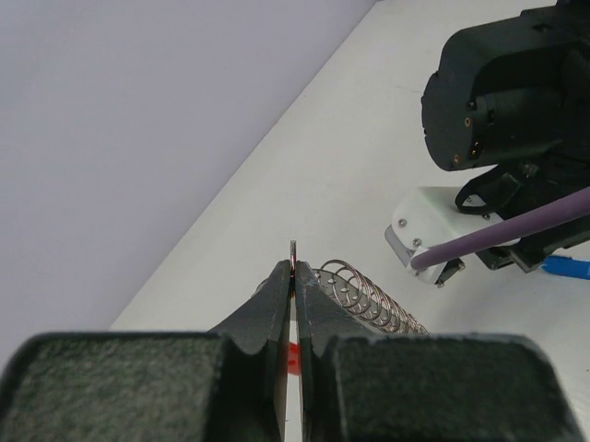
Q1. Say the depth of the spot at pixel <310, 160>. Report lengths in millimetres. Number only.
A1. 645

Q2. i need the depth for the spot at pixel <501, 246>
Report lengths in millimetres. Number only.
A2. 247

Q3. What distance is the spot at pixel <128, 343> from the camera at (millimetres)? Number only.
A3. 34

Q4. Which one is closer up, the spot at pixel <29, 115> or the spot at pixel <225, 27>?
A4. spot at pixel <29, 115>

